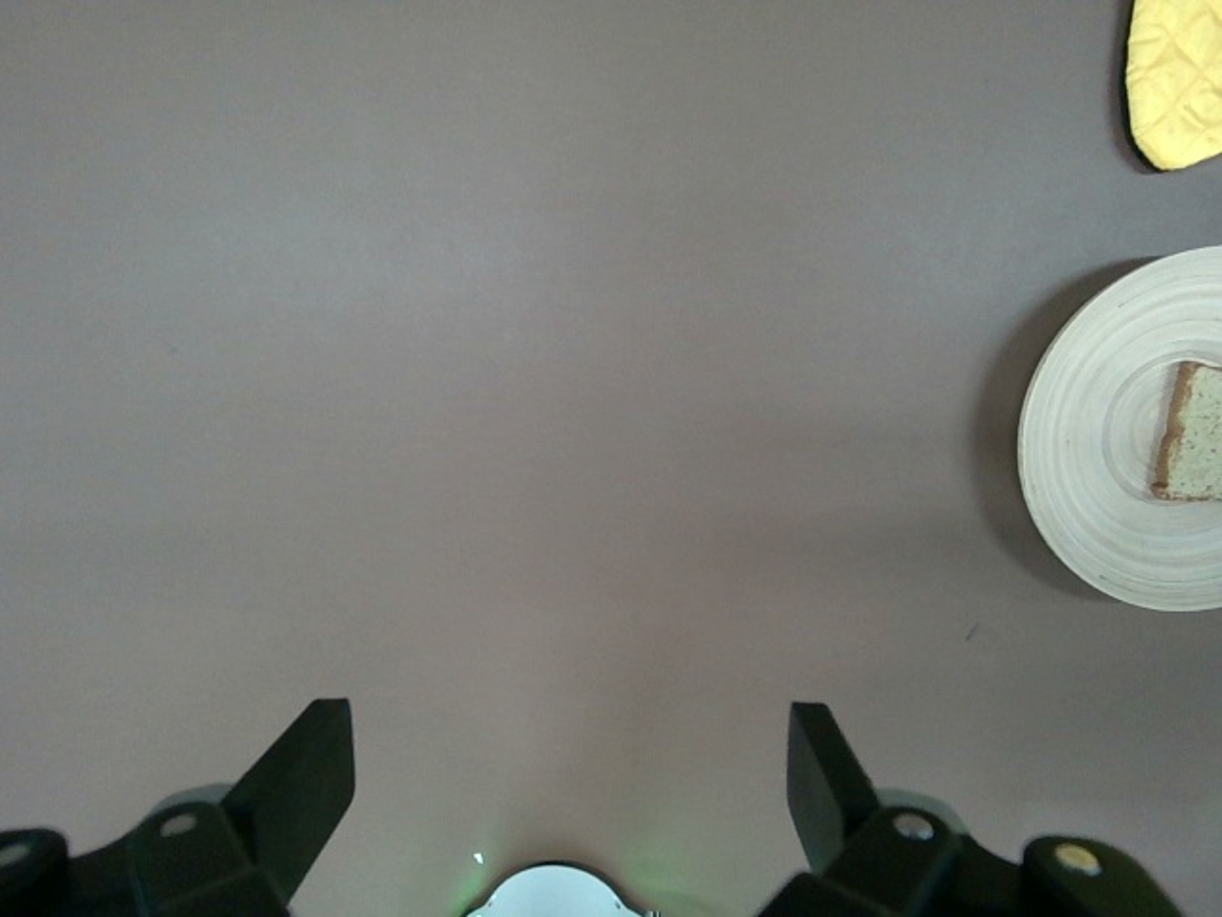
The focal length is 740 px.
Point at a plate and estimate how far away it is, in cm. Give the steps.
Position in the image: (1093, 425)
Edge pixels: (1119, 279), (1119, 598)
Apparent size = 598 - 279 = 319 px
True size ≈ 26.7 cm
Distance from the camera = focal length * true size / apparent size = 740 * 26.7 / 319 = 61.9 cm
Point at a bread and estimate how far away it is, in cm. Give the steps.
Position in the image: (1190, 453)
Edge pixels: (1186, 362), (1186, 499)
Apparent size = 499 - 362 = 137 px
True size ≈ 11.7 cm
Distance from the camera = focal length * true size / apparent size = 740 * 11.7 / 137 = 63.2 cm
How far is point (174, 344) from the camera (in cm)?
63.4
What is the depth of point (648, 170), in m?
0.60
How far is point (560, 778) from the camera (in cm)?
70.5
